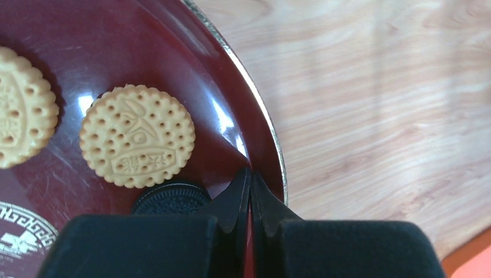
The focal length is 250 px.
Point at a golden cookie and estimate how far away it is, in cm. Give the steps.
Pixel: (137, 132)
Endpoints: (80, 136), (194, 136)
Size in the image = 194 - 80 = 114 px
Physical size ≈ 4.8 cm
Depth = focal length · physical size / size in the image = 250 · 4.8 / 114 = 10.5 cm
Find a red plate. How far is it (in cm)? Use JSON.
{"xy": [101, 44], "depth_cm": 10.0}
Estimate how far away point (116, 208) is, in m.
0.125
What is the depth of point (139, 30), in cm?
10.2
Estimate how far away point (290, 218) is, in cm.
7.8
